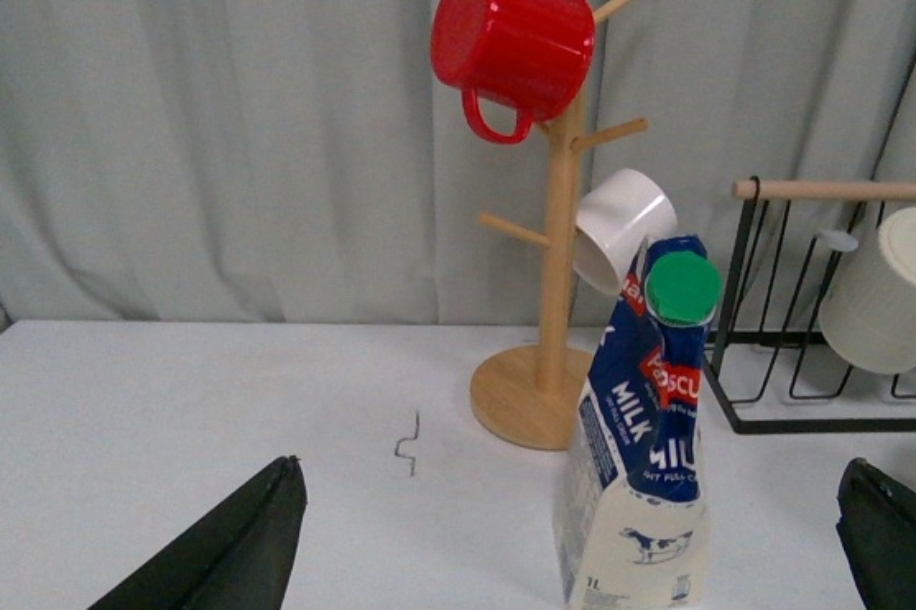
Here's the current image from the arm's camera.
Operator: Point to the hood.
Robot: No hood in view.
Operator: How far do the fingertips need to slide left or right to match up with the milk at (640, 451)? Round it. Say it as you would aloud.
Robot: Right: six centimetres.
